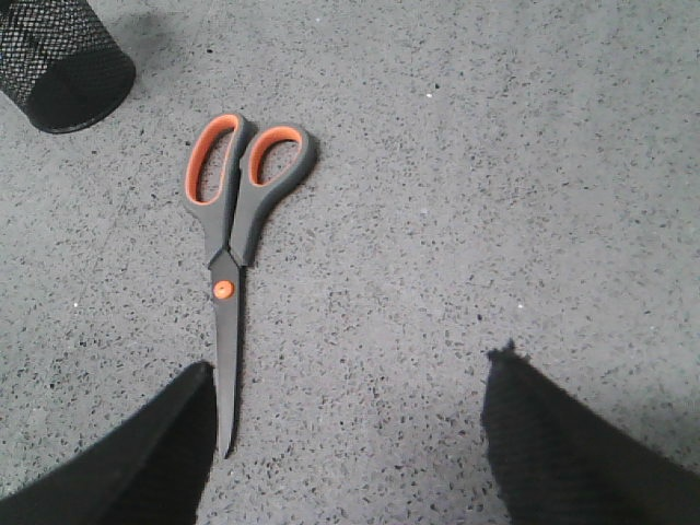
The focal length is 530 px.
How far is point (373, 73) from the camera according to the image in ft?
1.124

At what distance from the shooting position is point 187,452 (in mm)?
93

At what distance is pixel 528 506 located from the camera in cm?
9.3

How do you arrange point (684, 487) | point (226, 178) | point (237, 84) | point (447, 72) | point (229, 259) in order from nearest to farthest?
point (684, 487) < point (229, 259) < point (226, 178) < point (447, 72) < point (237, 84)

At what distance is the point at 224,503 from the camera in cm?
23.0

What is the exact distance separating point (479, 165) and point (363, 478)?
0.552 ft

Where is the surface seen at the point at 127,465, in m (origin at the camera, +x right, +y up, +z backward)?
(-0.031, -0.030, -0.075)

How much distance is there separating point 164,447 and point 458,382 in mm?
171

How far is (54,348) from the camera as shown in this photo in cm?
28.5

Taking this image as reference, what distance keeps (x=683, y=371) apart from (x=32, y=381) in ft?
1.000

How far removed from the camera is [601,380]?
224 millimetres

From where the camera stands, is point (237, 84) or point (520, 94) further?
point (237, 84)

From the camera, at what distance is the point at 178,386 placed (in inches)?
3.91

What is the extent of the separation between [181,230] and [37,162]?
131 millimetres

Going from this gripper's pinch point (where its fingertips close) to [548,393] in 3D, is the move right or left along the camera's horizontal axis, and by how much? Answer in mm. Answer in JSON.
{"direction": "right", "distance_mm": 33}

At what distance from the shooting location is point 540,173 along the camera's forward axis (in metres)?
0.280

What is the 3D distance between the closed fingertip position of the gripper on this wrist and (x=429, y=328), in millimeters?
137

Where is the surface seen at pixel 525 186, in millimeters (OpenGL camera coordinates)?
(89, 33, -278)

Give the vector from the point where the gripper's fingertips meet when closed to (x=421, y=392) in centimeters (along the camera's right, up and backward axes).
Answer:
(2.9, -3.0, -11.9)

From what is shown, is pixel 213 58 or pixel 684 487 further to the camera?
pixel 213 58

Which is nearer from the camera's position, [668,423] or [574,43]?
[668,423]

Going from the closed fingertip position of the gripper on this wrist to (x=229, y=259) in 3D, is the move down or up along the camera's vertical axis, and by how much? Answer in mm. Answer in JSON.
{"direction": "up", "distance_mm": 27}

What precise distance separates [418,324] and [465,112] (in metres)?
0.134

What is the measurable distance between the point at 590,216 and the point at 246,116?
214 millimetres

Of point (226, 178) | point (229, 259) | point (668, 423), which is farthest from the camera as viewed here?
point (226, 178)

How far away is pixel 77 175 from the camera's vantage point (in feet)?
1.136

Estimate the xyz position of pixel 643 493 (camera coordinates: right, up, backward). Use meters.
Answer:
(0.035, -0.029, -0.065)
